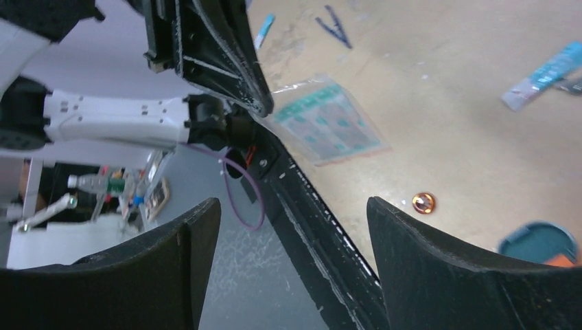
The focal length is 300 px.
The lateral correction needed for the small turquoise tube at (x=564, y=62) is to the right.
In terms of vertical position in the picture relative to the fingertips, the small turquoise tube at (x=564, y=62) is further up.
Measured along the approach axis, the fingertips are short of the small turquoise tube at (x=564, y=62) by 18.0 cm.
